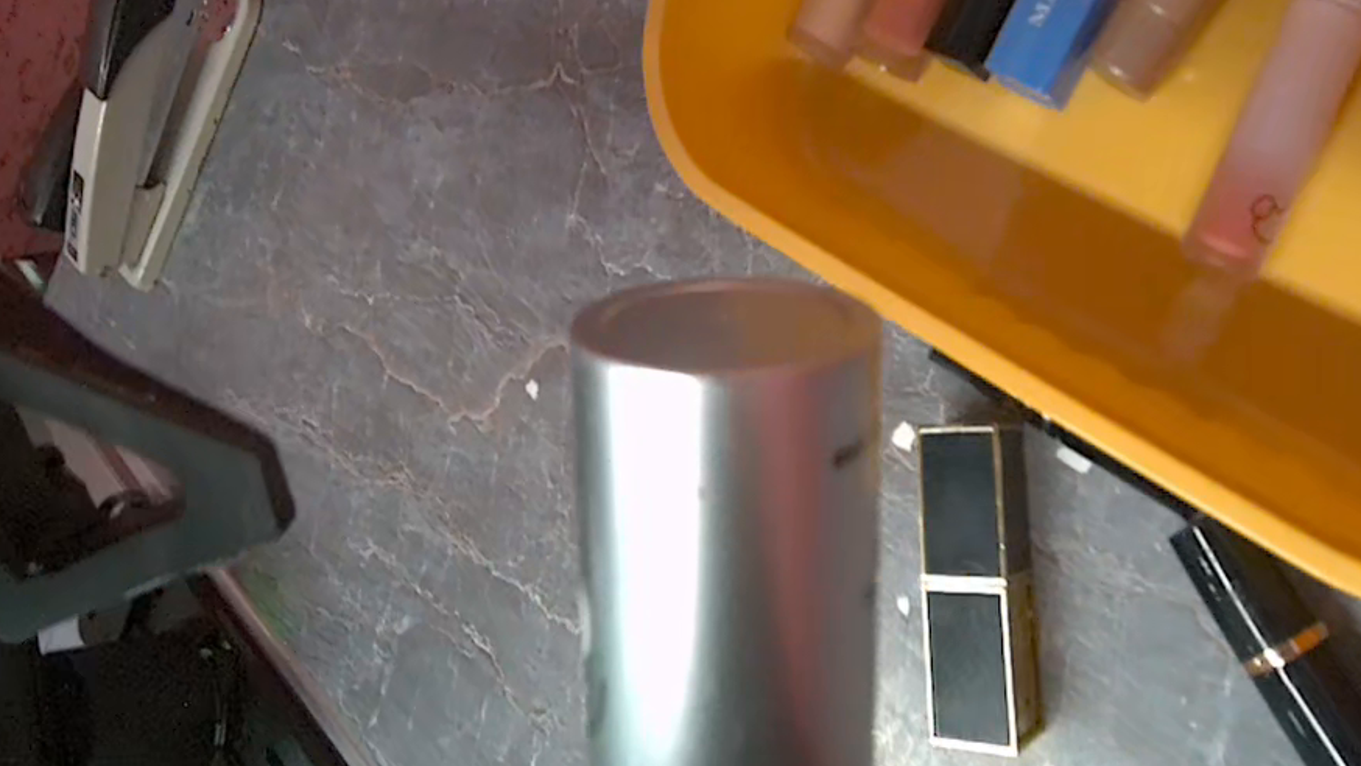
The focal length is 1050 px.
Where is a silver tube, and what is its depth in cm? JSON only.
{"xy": [731, 377], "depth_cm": 6.9}
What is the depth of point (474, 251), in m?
0.405
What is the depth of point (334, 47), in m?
0.467
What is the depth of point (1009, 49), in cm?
27.4
